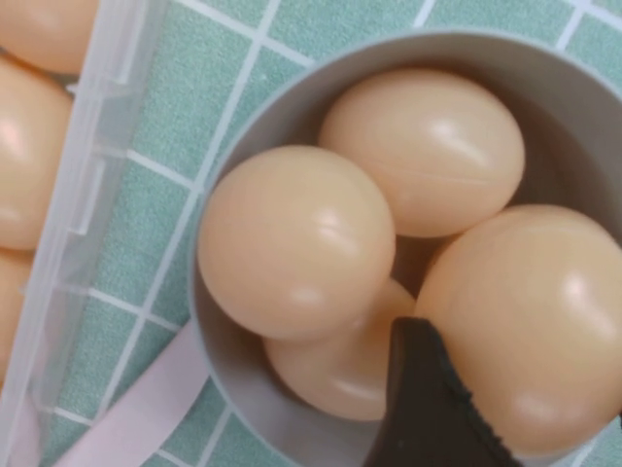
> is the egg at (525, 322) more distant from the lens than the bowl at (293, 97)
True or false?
false
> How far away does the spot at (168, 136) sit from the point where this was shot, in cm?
Around 18.5 cm.
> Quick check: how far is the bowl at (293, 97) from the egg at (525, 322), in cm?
Estimated: 7.3 cm.
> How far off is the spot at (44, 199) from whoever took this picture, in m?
It's about 0.150 m away.
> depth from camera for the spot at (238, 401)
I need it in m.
Depth: 0.150 m.
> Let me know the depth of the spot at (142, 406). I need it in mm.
Approximately 207 mm.
